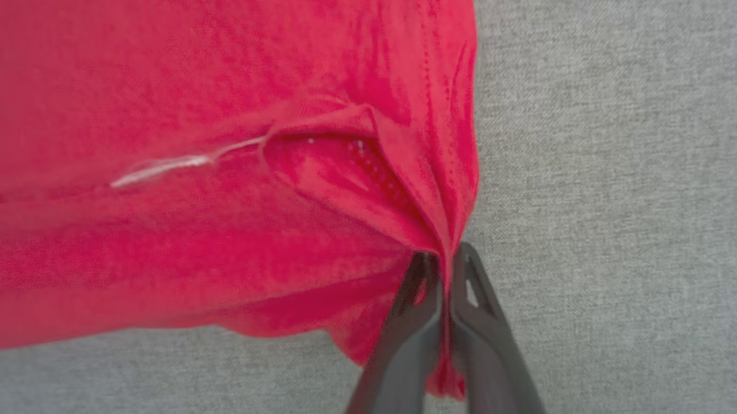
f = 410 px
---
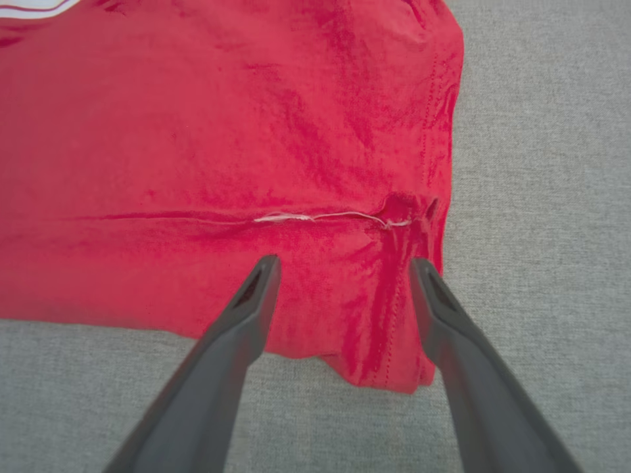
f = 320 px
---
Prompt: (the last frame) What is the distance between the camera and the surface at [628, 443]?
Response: around 12.4 cm

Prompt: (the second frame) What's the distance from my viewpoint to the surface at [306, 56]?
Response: around 19.8 cm

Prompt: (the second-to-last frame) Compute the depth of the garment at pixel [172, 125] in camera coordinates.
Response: around 12.9 cm

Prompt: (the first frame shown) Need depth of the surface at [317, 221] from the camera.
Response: around 12.3 cm

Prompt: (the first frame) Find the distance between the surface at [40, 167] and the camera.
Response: around 13.7 cm

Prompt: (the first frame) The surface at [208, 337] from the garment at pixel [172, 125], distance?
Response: around 6.7 cm

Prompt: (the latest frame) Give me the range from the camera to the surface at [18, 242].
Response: around 18.9 cm

